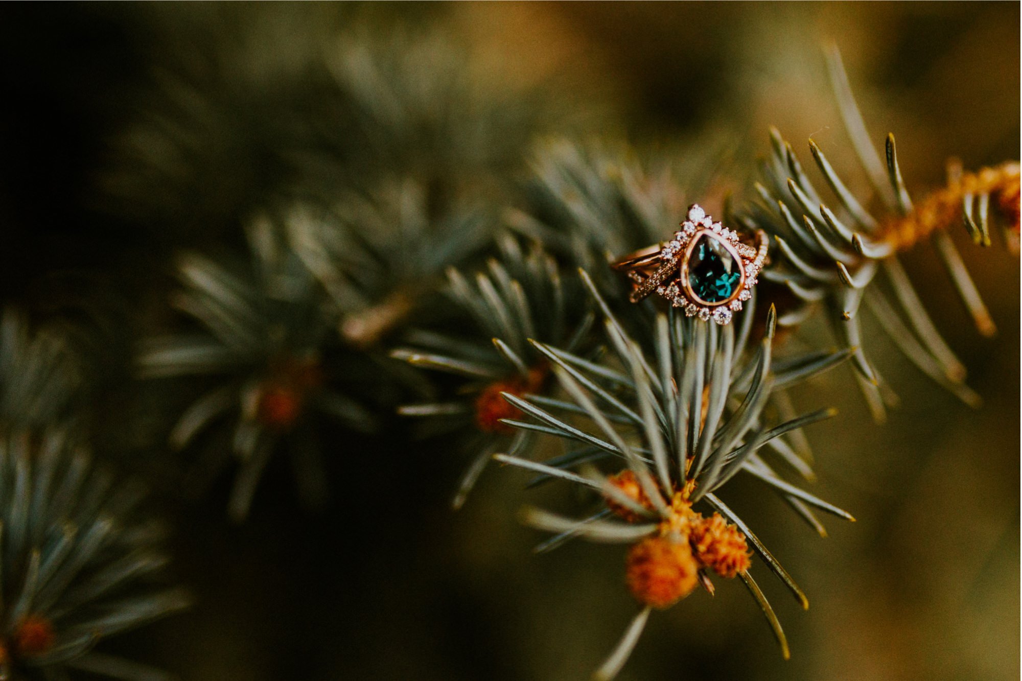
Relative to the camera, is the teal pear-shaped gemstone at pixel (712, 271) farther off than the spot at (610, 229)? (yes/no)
No.
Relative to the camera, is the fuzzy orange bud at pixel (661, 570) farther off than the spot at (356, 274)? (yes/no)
No.
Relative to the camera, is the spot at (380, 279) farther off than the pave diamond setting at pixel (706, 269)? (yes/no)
Yes.
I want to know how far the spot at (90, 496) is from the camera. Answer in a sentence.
The camera is separated from the spot at (90, 496) by 4.9 in.
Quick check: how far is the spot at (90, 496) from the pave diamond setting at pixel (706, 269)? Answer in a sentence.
Taking depth into account, the spot at (90, 496) and the pave diamond setting at pixel (706, 269) are 4.3 in apart.
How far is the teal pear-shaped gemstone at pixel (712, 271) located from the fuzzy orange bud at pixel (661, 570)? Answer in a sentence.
The real-world distance between the teal pear-shaped gemstone at pixel (712, 271) and the fuzzy orange bud at pixel (661, 570) is approximately 1.6 in.
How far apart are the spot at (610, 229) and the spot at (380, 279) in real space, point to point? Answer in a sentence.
The Euclidean distance from the spot at (610, 229) to the spot at (380, 279) measures 1.8 in.
